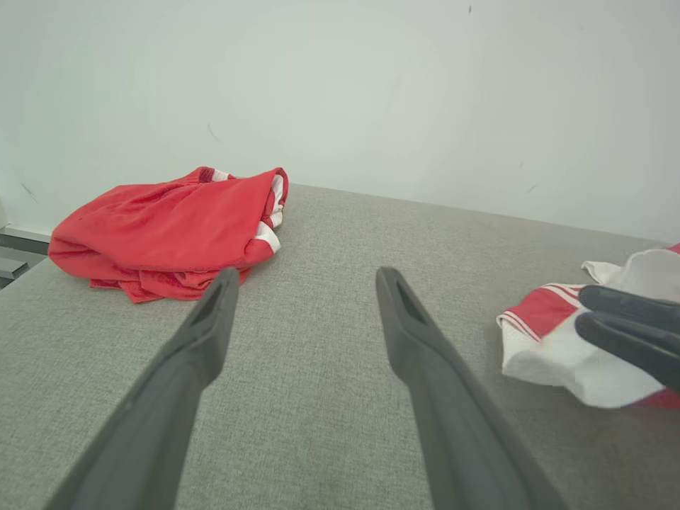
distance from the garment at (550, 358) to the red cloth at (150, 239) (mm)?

280 mm.

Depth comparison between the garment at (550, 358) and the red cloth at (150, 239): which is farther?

The red cloth.

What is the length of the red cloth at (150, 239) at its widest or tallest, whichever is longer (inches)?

7.9 in.

